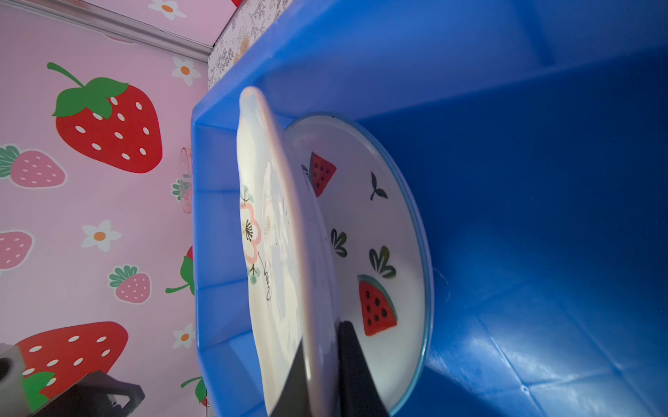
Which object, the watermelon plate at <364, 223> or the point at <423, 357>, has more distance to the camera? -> The watermelon plate at <364, 223>
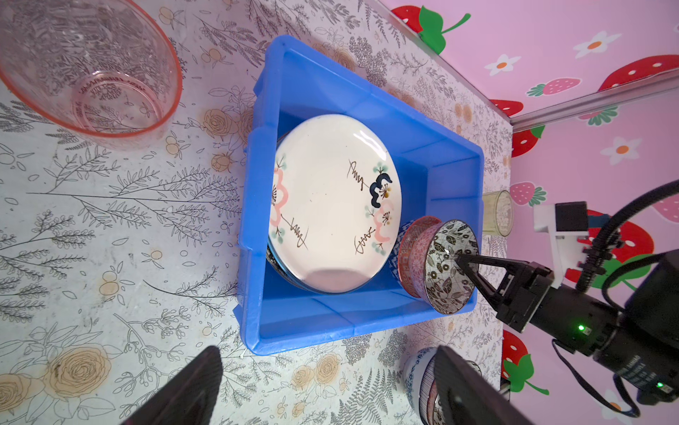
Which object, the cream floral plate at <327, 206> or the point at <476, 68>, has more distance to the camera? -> The point at <476, 68>
